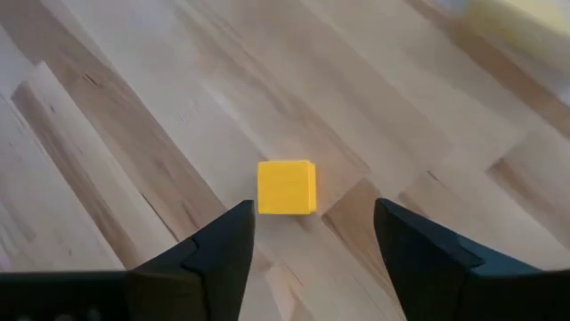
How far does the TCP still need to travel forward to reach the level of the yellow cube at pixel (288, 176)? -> 52 mm
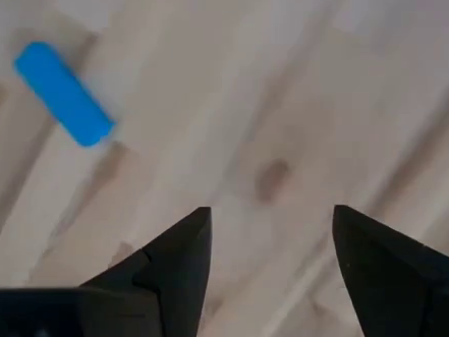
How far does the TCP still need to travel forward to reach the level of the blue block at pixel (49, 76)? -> 133 mm
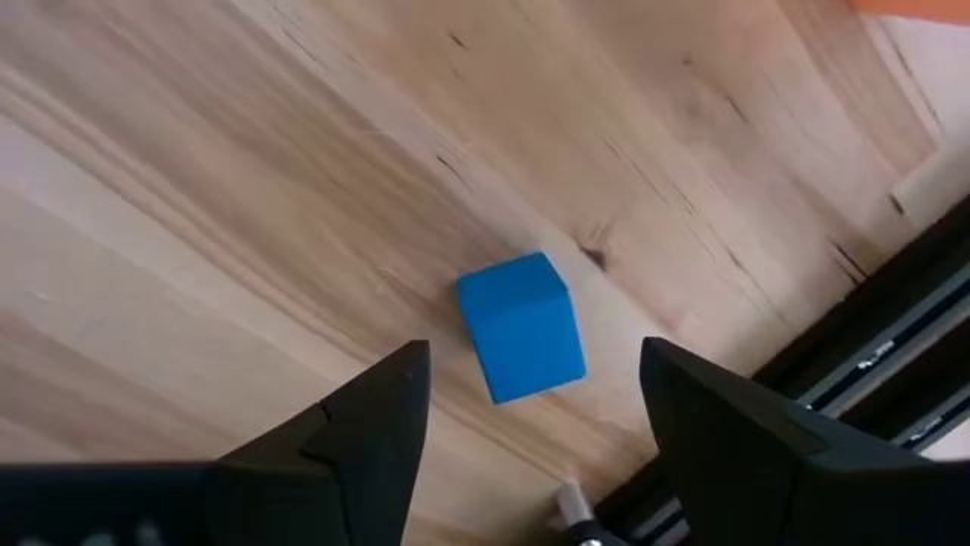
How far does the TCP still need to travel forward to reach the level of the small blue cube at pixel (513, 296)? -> 33 mm
